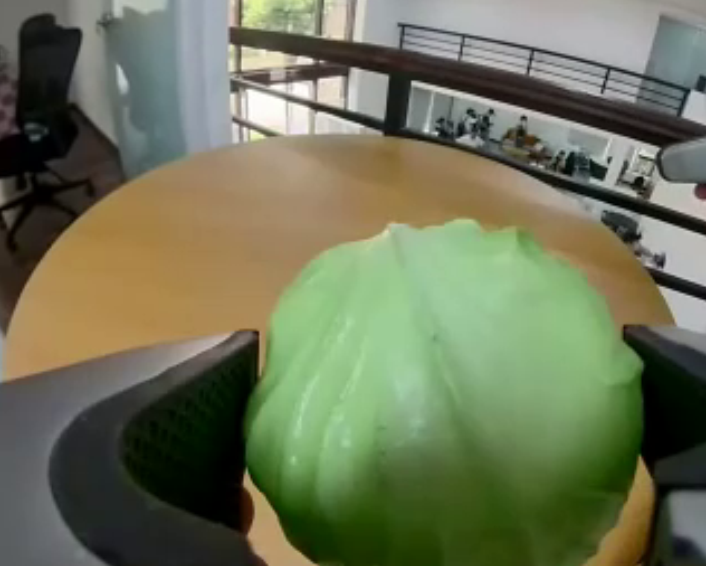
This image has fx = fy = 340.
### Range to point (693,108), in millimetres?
2788 millimetres

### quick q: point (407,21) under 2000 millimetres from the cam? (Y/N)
N

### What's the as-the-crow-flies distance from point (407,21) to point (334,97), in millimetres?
2396 millimetres

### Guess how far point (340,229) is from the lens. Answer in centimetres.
57 centimetres

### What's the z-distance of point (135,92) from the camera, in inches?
53 inches

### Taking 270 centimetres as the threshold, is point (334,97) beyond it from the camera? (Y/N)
Y

